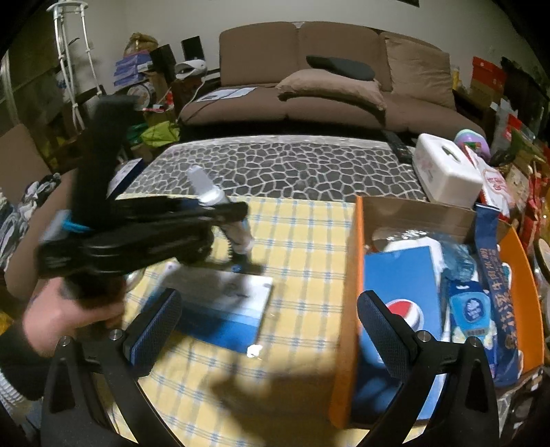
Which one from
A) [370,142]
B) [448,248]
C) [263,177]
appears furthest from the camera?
[370,142]

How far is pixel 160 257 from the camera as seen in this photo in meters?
0.109

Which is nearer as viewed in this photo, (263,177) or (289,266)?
(289,266)

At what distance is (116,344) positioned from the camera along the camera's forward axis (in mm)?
55

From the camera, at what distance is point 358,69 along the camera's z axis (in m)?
0.741

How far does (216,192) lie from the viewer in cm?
18.3

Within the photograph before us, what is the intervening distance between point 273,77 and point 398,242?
4.813ft

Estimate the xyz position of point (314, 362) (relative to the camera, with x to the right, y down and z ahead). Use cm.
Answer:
(4.9, 14.9, 19.8)

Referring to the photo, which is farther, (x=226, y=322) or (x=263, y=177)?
(x=263, y=177)

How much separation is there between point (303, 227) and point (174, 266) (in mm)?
210

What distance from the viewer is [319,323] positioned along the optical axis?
0.230m

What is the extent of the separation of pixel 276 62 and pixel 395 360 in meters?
1.628

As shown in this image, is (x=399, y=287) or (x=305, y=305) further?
(x=305, y=305)

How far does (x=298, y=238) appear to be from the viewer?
31.9cm

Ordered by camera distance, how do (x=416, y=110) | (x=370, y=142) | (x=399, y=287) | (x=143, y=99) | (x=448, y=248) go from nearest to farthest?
(x=399, y=287), (x=448, y=248), (x=370, y=142), (x=416, y=110), (x=143, y=99)

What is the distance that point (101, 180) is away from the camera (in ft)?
0.286

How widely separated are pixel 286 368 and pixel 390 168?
1.503 feet

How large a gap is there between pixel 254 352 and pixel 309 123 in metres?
0.981

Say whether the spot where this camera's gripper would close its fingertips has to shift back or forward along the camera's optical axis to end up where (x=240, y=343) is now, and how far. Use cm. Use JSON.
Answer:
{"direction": "forward", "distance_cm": 7.4}

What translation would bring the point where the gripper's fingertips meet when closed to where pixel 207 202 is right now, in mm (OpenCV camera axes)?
(-57, -60, 52)

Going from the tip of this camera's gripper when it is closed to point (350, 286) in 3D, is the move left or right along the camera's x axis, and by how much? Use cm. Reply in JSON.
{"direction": "right", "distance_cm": 8.3}

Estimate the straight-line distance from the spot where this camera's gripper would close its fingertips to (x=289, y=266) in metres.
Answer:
0.162

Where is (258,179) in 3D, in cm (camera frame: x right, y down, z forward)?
(-2.4, -10.1, 43.3)

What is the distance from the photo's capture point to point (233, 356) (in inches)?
8.27

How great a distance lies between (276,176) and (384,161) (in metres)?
0.273

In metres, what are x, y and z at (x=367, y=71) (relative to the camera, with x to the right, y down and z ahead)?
(0.483, -0.776, 0.750)

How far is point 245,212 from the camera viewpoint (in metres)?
0.202
